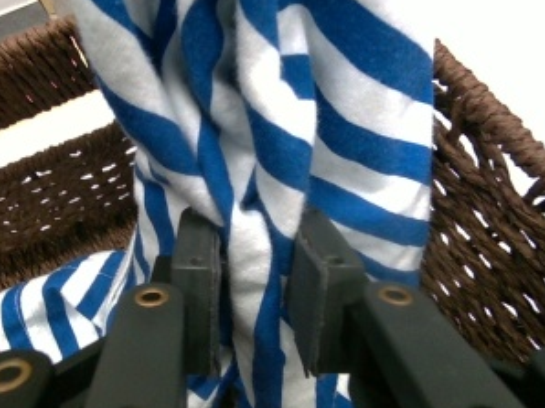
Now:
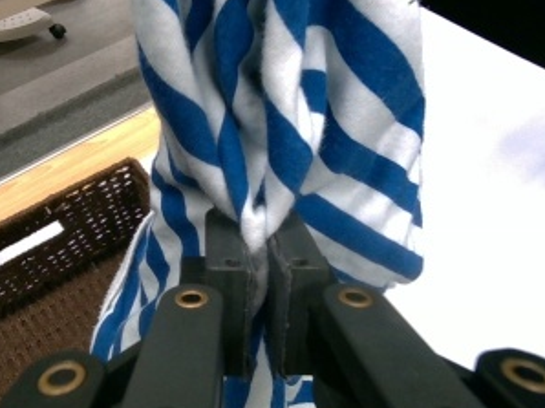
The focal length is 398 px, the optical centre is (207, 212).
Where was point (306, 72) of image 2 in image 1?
moved
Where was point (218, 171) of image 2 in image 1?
moved
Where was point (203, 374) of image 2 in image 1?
on the gripper
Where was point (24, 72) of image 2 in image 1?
out of view
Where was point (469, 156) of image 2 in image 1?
out of view
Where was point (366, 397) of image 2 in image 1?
on the gripper
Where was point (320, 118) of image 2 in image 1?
moved
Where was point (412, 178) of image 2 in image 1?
moved
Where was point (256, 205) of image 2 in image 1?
moved
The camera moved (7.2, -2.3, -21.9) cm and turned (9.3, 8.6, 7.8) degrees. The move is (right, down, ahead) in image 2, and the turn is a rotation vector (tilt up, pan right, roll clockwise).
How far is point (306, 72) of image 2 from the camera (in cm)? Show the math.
Match in image 1: it moved, so can't triangulate
Depth by eye ≈ 8.8 cm
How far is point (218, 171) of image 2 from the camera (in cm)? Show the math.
Match in image 1: it moved, so can't triangulate
Depth by eye ≈ 9.1 cm
